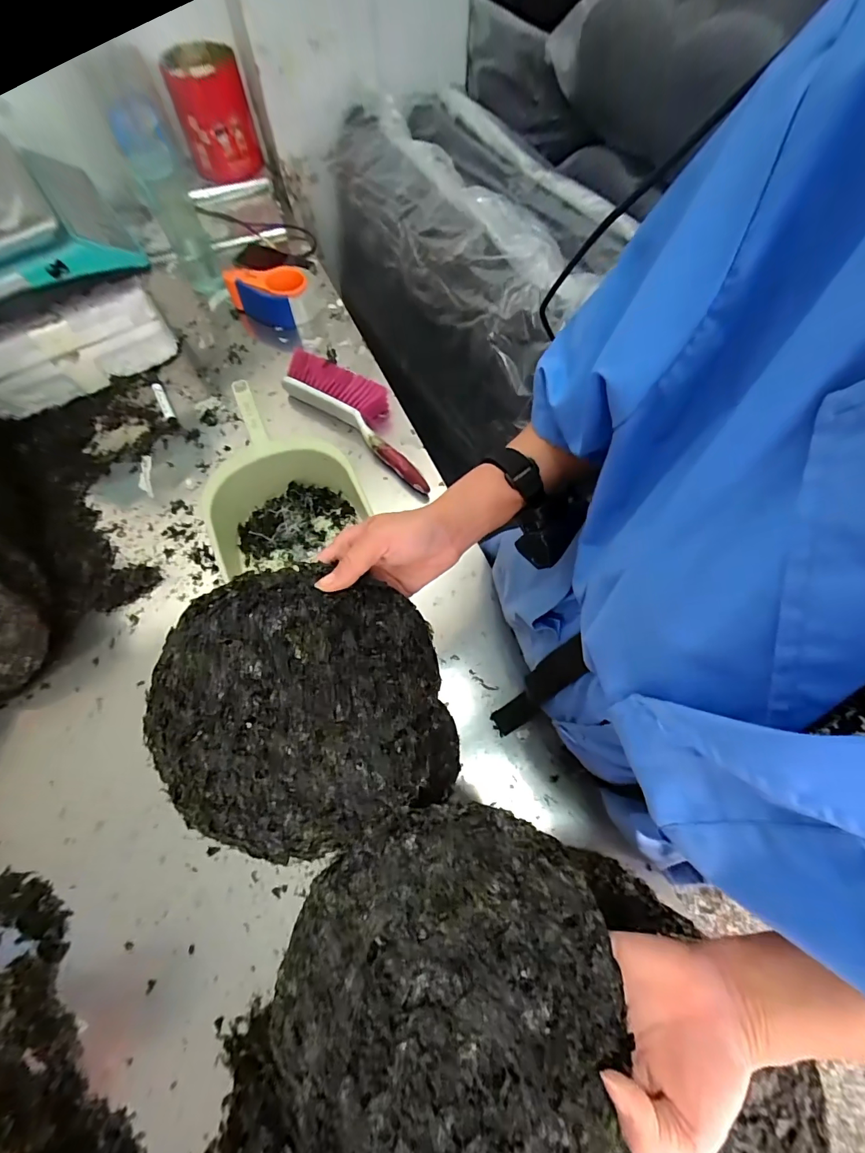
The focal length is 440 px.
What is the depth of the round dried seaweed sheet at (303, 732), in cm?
30.7
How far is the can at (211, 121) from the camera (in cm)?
92.7
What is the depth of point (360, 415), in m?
0.706
